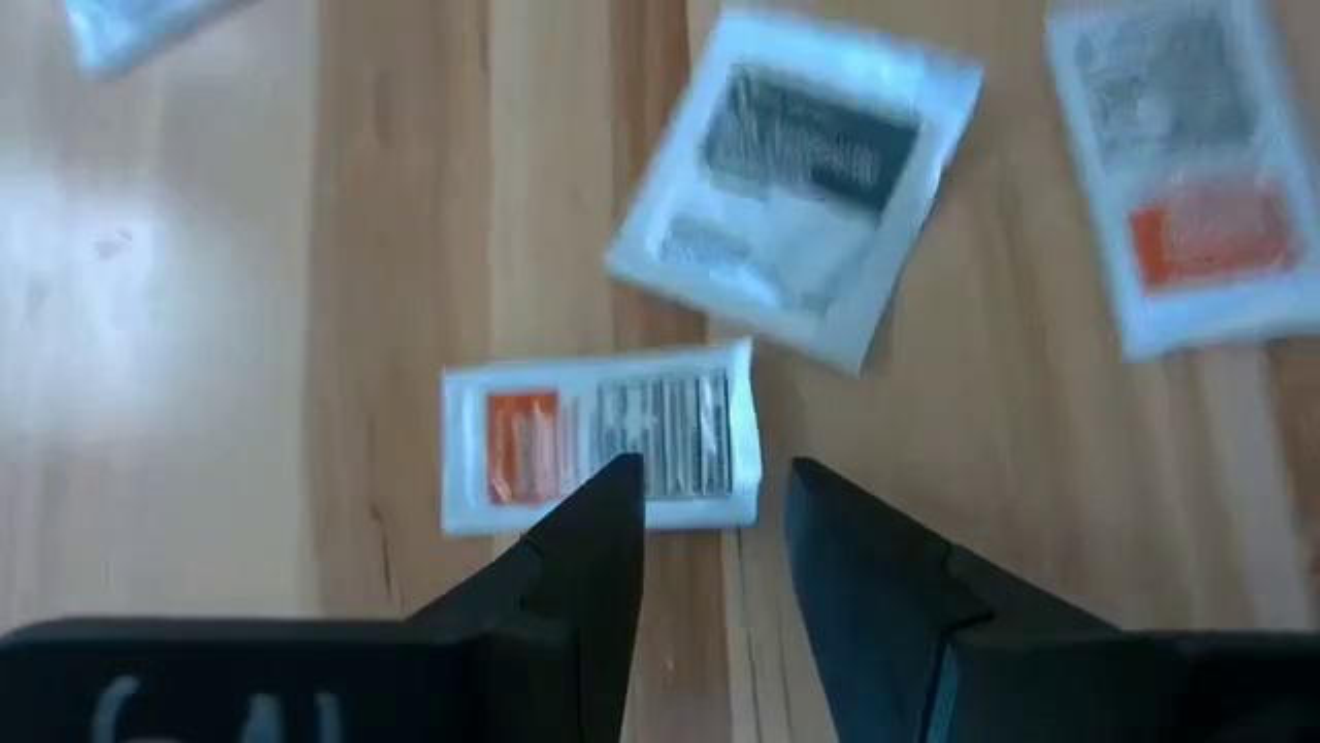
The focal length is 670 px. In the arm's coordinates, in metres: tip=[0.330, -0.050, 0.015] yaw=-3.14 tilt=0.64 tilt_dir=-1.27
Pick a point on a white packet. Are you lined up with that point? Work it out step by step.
White packet: pixel (543, 420)
Where the gripper would land if lowered vertically: (734, 497)
Offset right in the picture ≈ -0.039 m
Offset up in the picture ≈ 0.016 m
Picture right, in the arm's axes = (cos(yaw), sin(yaw)) = (cos(-3.14), sin(-3.14)) = (-1.000, -0.002)
Picture up, in the arm's axes = (-sin(yaw), cos(yaw)) = (0.002, -1.000)
Move = offset right · picture right + offset up · picture up = -0.039 · (-1.000, -0.002) + 0.016 · (0.002, -1.000) = (0.039, -0.016) m
New position = tip + move = (0.330, -0.050) + (0.039, -0.016) = (0.369, -0.066) m
Length of the move = √(0.039² + (-0.016)²) = 0.042 m
Lined up (within 0.02 m)? 0.042 ≥ 0.02, so no
